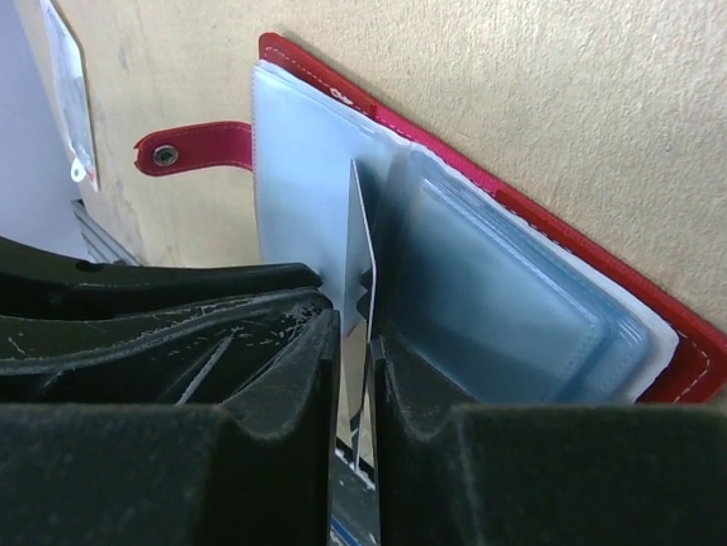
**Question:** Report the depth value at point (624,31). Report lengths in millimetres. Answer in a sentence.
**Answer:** In camera coordinates, point (624,31) has a depth of 87 mm.

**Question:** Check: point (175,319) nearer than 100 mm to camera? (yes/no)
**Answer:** no

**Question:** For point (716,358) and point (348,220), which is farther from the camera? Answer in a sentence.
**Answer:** Of point (716,358) and point (348,220), the more remote from the camera is point (348,220).

